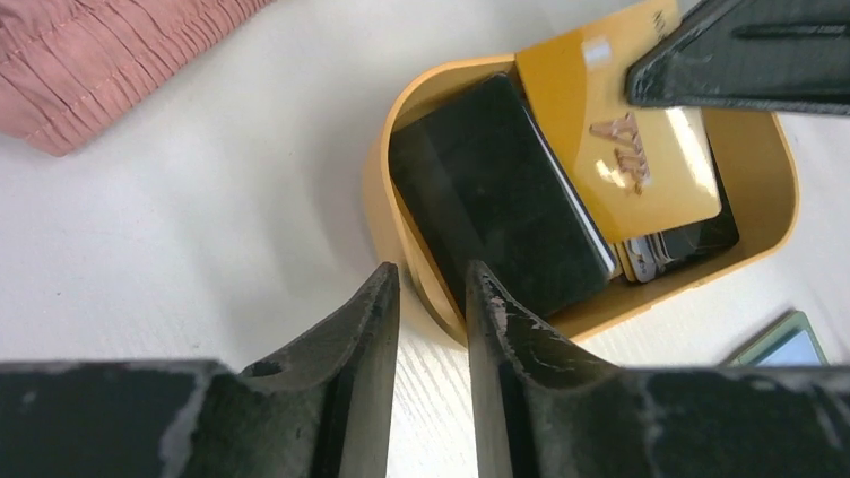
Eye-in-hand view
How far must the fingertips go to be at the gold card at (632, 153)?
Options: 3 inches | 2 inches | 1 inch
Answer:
3 inches
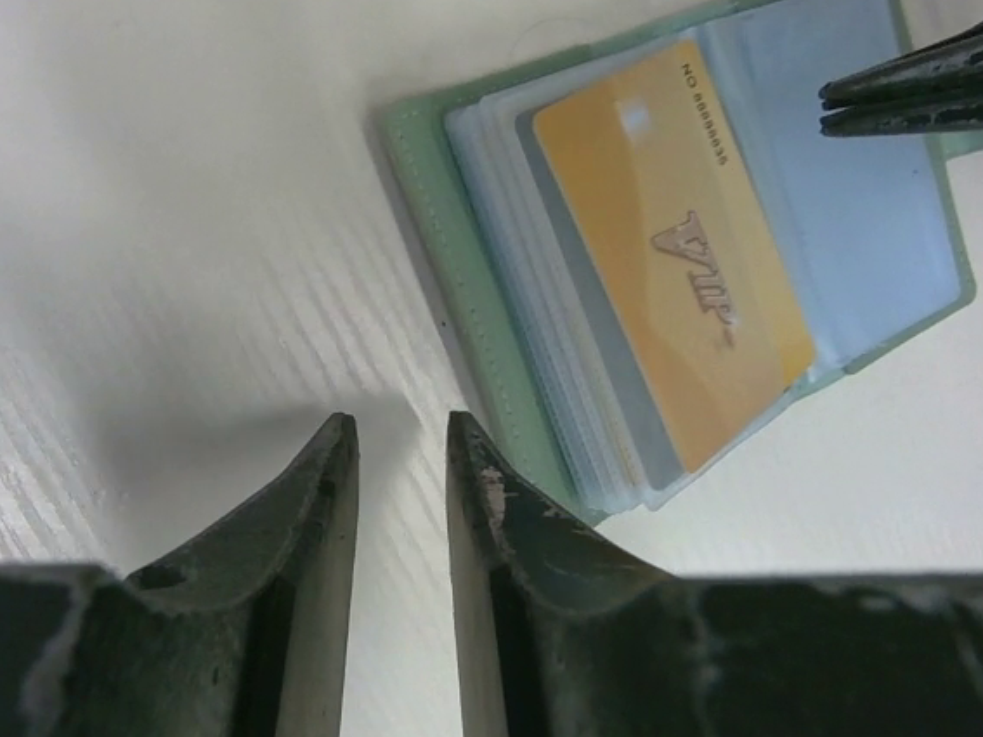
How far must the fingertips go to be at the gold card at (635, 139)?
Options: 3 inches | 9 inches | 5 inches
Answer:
3 inches
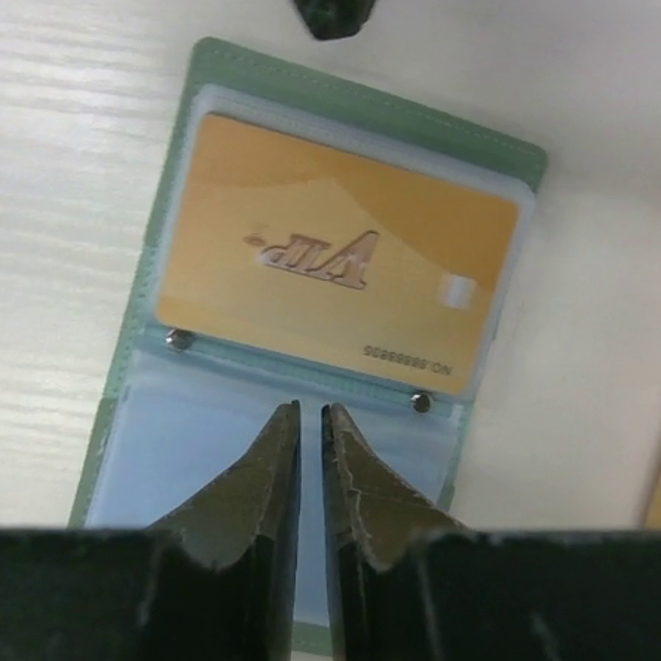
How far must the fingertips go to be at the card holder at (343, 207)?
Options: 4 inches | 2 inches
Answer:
2 inches
